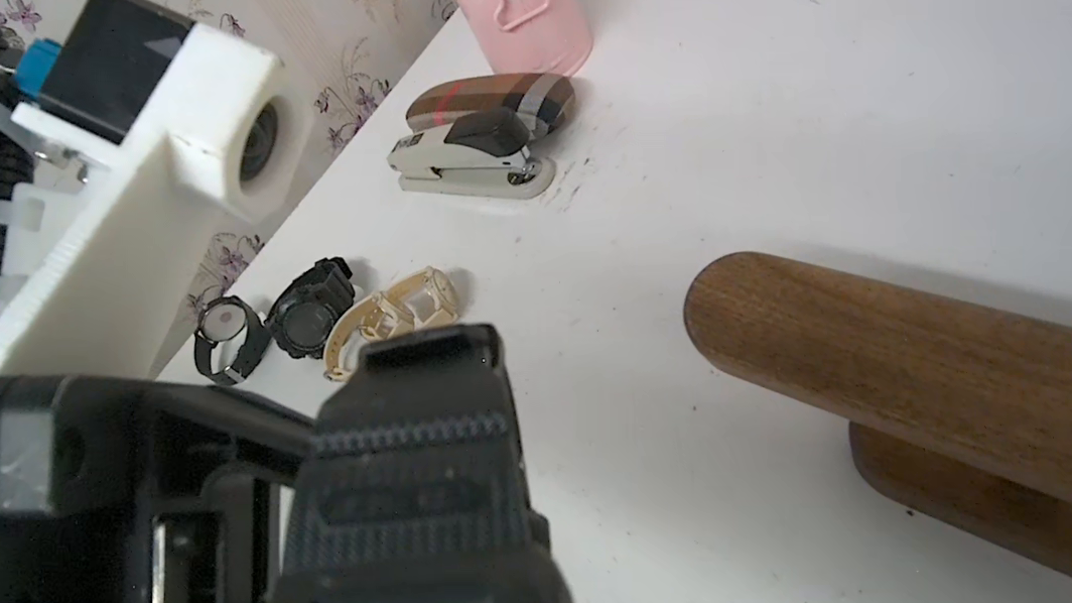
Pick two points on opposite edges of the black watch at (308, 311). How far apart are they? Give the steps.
Physical span: about 8.0 cm
Endpoints: (284, 351), (341, 259)
Span in the image = sqrt((341 - 284)^2 + (351 - 259)^2) = 108 px
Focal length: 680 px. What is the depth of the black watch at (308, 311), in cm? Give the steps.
Distance from the camera = focal length * physical span / span in the image = 680 * 8.0 / 108 = 50.4 cm
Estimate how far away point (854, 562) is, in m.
0.29
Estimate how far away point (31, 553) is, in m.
0.10
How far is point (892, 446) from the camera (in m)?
0.29
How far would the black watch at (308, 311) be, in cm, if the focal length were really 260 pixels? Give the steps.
Distance from the camera = focal length * physical span / span in the image = 260 * 8.0 / 108 = 19.3 cm
